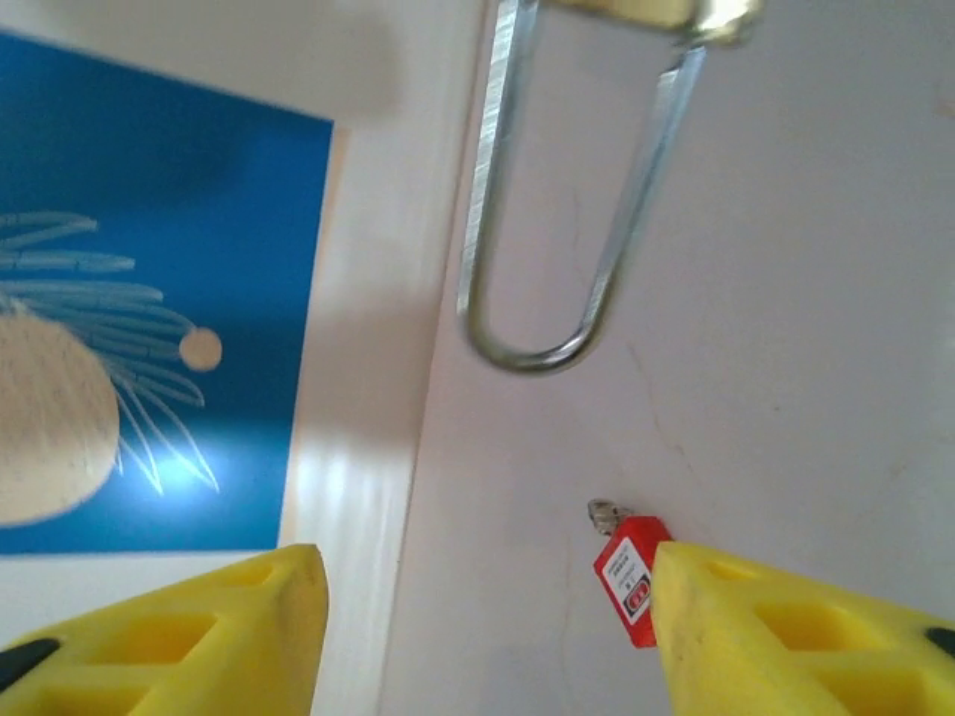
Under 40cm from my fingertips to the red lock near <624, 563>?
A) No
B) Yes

B

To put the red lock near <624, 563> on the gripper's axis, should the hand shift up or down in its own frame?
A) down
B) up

A

